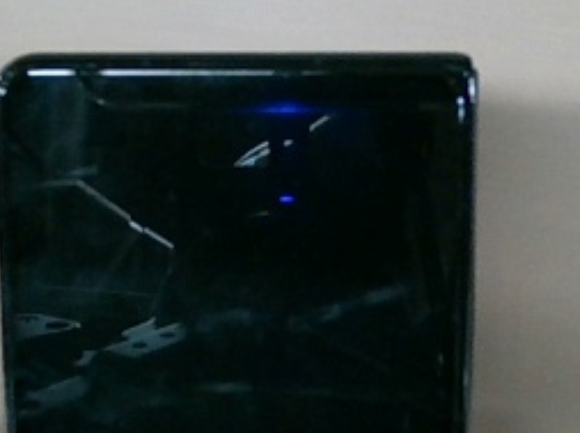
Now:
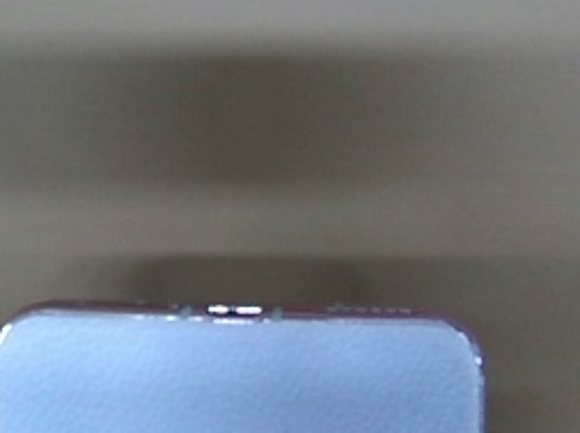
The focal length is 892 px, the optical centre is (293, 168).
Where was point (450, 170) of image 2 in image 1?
out of view
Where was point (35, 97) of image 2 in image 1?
out of view
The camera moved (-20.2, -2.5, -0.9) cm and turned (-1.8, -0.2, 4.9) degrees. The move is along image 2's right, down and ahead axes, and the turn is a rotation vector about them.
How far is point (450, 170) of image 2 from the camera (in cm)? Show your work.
Match in image 1: out of view, so can't triangulate
Depth by eye ~ 18.5 cm
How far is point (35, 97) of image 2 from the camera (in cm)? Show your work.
Match in image 1: out of view, so can't triangulate
Depth by eye ~ 18.1 cm
